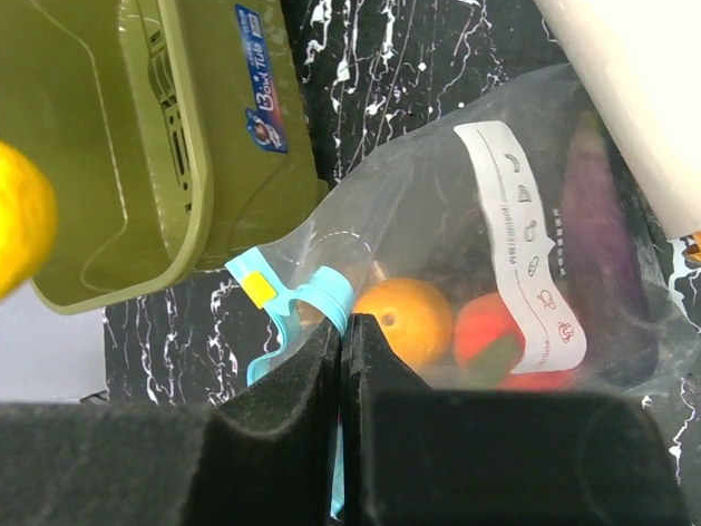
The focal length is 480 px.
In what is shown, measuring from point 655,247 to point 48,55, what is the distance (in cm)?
59.6

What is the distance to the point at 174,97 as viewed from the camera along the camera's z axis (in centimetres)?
54.1

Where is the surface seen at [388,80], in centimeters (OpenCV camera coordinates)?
(3.3, -15.6, 41.4)

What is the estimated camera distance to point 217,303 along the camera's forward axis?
57.1cm

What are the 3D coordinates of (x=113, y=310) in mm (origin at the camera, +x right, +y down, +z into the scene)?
(-339, 68, 703)

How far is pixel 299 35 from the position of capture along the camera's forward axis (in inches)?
18.20

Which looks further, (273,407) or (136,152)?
(136,152)

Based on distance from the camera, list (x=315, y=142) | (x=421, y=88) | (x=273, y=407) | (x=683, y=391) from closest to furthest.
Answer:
(x=273, y=407) → (x=683, y=391) → (x=421, y=88) → (x=315, y=142)

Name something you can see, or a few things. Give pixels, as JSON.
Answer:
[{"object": "bag", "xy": [422, 217]}, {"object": "teal-blue zipper", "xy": [283, 301]}]

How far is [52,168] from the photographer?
0.499 m

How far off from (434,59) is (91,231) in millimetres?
384

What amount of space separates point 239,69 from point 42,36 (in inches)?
11.52

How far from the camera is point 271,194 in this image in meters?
0.380

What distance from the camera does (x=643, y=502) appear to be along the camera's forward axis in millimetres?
28

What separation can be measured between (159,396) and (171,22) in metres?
0.501

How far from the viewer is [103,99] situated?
55.3 centimetres

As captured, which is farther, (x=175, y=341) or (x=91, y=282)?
(x=175, y=341)

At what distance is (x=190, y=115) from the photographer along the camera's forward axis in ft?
1.024
